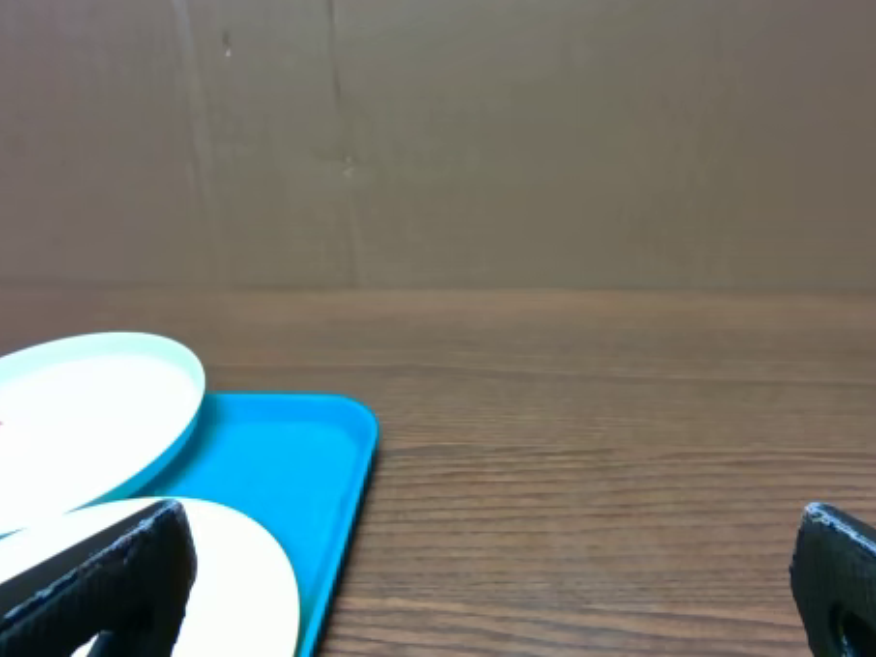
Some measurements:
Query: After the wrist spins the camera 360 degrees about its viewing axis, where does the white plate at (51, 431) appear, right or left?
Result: Left.
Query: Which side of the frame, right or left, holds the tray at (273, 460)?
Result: Left.
